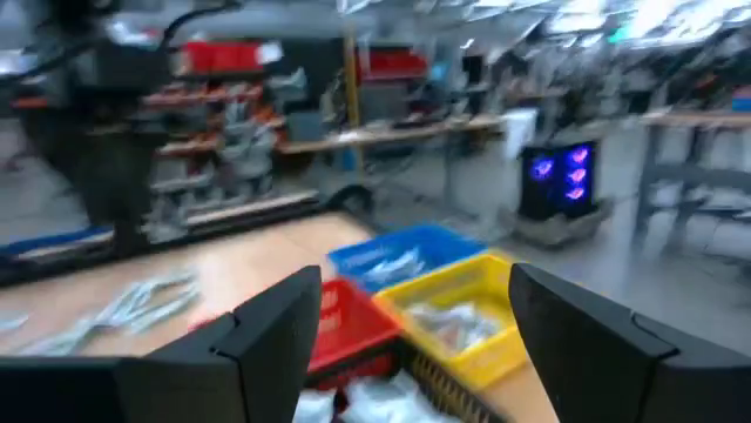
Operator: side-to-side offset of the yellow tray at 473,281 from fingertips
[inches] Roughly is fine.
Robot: 4 inches to the right
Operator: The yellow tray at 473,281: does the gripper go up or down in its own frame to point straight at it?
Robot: down
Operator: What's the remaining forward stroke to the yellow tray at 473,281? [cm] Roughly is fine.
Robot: about 27 centimetres
